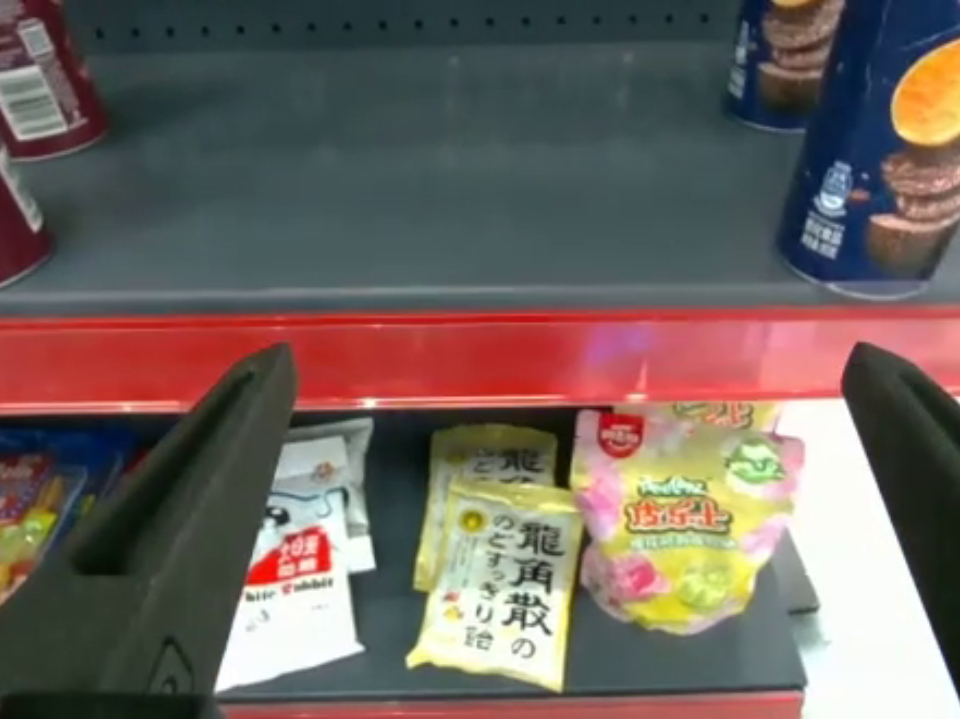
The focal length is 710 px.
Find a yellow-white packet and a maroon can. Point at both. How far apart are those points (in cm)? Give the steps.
Yellow-white packet: at (497, 619), depth ~ 63.4 cm
Maroon can: at (57, 118), depth ~ 37.7 cm
Difference in the image plane ~ 42.0 cm
Depth difference = 63.4 - 37.7 = 25.7 cm
Distance = sqrt(difference in the image plane**2 + depth difference**2) = sqrt(42.0**2 + 25.7**2) = 49.2 cm
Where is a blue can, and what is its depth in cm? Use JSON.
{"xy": [937, 62], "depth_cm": 23.3}
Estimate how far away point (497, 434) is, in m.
0.787
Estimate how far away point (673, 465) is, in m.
0.563
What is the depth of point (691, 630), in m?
0.664
